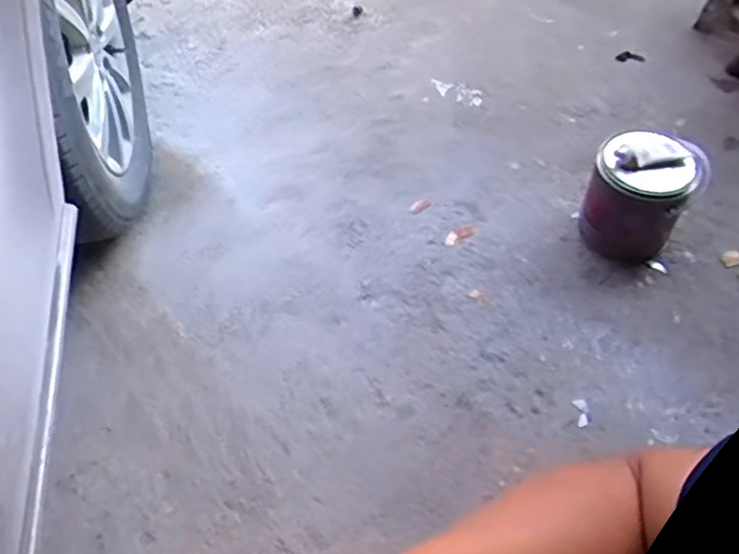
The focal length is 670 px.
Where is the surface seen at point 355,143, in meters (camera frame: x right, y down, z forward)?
(-0.029, -0.273, 1.359)

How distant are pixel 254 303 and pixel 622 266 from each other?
636mm

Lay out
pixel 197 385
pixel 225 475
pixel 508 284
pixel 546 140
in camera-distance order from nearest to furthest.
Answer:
1. pixel 225 475
2. pixel 197 385
3. pixel 508 284
4. pixel 546 140

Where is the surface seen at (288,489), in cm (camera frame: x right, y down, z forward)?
(-10.9, 28.5, 89.3)

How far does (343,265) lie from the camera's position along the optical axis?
115.6 cm

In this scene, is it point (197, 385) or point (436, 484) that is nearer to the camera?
point (436, 484)

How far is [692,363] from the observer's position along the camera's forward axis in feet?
3.36

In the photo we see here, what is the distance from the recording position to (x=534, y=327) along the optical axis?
42.04 inches

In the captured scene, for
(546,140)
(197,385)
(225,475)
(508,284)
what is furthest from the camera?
(546,140)

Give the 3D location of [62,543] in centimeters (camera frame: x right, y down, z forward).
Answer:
(-40.2, 34.9, 87.1)

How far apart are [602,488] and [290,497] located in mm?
592

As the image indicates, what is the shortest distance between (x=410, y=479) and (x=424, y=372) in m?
0.17

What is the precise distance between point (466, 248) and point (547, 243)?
146mm

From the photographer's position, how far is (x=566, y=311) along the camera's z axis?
42.94 inches

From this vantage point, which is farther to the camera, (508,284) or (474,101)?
(474,101)

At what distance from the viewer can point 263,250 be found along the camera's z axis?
1189 millimetres

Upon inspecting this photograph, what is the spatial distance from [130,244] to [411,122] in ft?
2.04

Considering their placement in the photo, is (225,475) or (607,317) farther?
(607,317)

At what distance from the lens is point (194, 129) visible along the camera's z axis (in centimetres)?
140.4

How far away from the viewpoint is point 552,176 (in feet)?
4.21

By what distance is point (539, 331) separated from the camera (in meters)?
1.06

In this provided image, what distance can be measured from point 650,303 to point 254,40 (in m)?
1.12

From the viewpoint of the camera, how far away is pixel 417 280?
1131 millimetres
